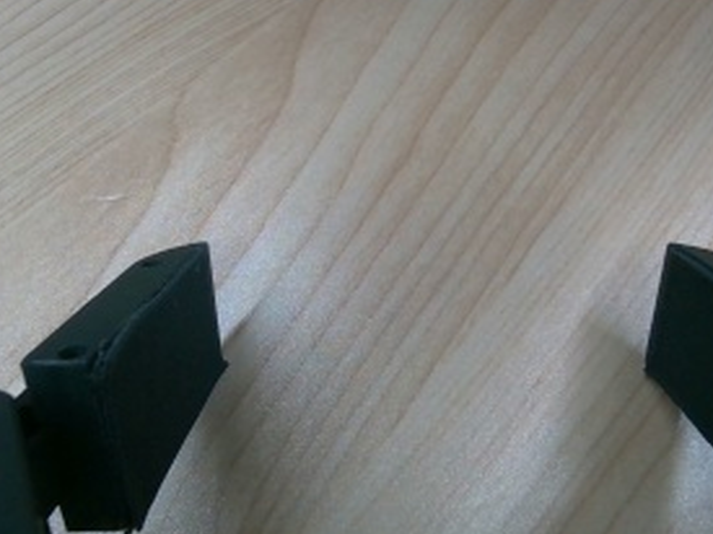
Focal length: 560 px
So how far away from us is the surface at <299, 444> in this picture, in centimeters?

Estimated at 9.6cm.

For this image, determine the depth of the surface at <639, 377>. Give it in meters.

Its depth is about 0.097m.

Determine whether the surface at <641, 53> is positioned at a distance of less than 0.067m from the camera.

no

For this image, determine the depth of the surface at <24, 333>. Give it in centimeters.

It's about 10.8cm away.

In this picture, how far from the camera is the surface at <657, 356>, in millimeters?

Around 95mm.

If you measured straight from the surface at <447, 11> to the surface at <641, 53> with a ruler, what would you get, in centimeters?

About 4.8cm.

